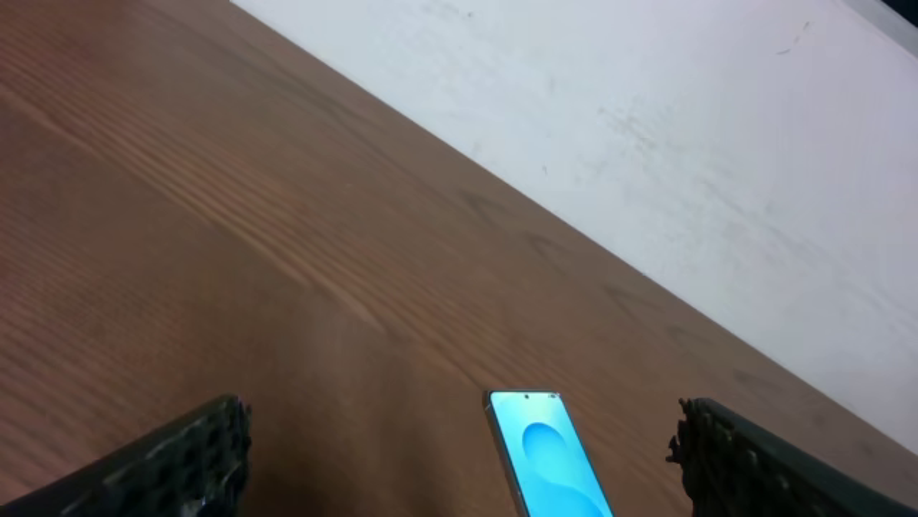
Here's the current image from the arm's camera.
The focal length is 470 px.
How much up-down offset separates the phone from the TCP's approach line in the tool frame? No need to be exact.
Answer: 182 millimetres down
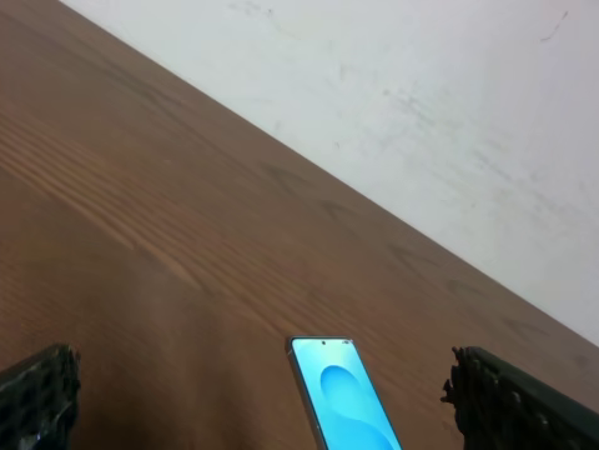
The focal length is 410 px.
How much up-down offset separates the phone from the TCP's approach line in the tool frame? No need to be exact.
Answer: 183 millimetres down
